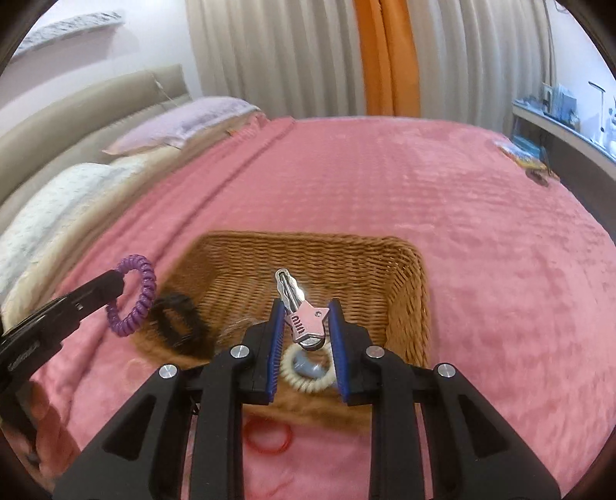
Looking at this photo, what's the depth of pixel (114, 153)?
=> 675 mm.
What's the as-the-crow-flies distance from pixel (291, 257) to pixel (256, 87)?
=> 1890 mm.
depth from camera for pixel (291, 257)
=> 280 mm.
Verify: pixel (431, 394) has smaller depth from the camera than pixel (344, 305).
=> Yes.
Could you check which is nearer to the camera, pixel (409, 208) or pixel (248, 140)?
=> Pixel (409, 208).
Tell me the distance from the camera to pixel (256, 87).
=> 1568 mm.
How much distance lies between pixel (431, 394) and pixel (409, 208), point to point?
=> 371 mm.
